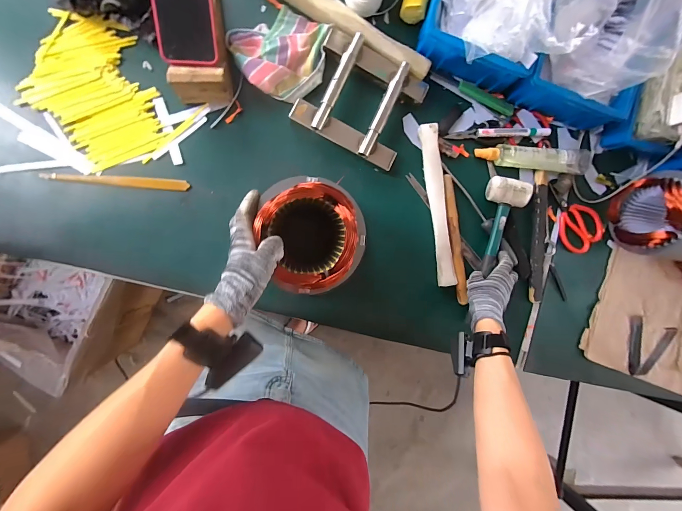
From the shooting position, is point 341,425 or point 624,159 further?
point 624,159

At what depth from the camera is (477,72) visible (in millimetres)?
552

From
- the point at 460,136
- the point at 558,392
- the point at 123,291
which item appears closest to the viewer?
the point at 460,136

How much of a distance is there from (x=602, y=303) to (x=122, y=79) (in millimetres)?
999

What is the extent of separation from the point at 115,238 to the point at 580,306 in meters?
0.889

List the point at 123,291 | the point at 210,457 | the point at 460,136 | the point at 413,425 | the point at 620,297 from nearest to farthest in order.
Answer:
the point at 210,457 → the point at 460,136 → the point at 620,297 → the point at 123,291 → the point at 413,425

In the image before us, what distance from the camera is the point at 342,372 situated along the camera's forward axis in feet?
2.065

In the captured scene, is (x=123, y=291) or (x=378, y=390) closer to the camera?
(x=123, y=291)

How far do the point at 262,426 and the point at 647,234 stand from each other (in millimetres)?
745

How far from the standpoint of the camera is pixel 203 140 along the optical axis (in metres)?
0.513

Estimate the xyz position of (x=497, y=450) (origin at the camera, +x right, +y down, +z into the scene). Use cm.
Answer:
(18.2, 22.7, 35.2)

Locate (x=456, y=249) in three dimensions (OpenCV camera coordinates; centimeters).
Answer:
(21.9, -1.1, 57.1)

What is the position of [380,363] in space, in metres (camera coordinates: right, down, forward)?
(0.177, 0.485, 1.355)

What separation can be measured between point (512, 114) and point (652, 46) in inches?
7.80

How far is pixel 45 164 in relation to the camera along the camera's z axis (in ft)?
1.541

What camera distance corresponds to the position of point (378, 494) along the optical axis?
4.310ft

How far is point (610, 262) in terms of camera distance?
2.087 feet

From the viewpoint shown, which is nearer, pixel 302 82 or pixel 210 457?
pixel 210 457

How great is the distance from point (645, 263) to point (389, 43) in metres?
0.689

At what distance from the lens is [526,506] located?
29.2cm

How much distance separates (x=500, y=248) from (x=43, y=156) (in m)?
0.786

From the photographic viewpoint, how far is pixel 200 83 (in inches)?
18.18

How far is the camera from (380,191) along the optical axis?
57.4cm
